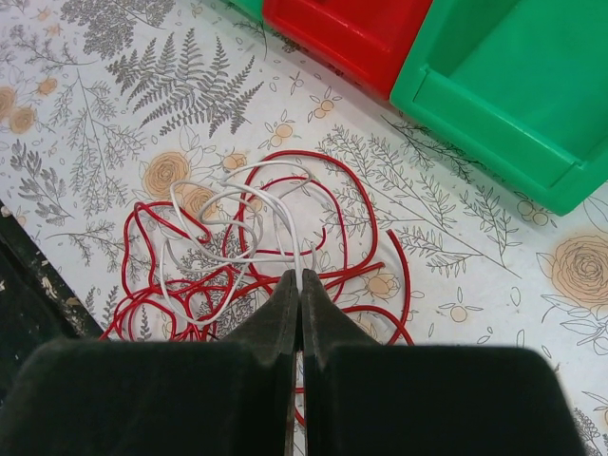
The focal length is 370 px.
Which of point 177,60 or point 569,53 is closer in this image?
point 569,53

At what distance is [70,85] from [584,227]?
42.2cm

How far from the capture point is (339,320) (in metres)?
0.093

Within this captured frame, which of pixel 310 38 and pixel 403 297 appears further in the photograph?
pixel 310 38

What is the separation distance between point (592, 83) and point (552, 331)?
0.159 meters

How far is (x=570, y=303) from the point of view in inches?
8.13

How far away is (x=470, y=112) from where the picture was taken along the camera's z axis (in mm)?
205

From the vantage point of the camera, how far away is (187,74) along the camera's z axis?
0.313m

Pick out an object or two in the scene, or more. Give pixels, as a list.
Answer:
- whitish strand [295,255]

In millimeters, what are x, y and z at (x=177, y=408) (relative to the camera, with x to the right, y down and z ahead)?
(-10, 14, 30)

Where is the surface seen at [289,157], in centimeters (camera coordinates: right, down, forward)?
(-1.1, -5.4, 27.1)

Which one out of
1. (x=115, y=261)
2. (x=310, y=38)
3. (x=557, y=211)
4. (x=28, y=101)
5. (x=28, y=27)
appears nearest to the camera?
(x=557, y=211)

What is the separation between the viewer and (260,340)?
0.261 feet

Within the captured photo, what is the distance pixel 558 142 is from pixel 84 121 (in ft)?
1.206

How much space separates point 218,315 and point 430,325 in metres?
0.133

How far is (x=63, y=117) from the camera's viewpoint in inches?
13.11

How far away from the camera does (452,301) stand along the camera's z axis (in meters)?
0.221

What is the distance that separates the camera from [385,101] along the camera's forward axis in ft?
0.871
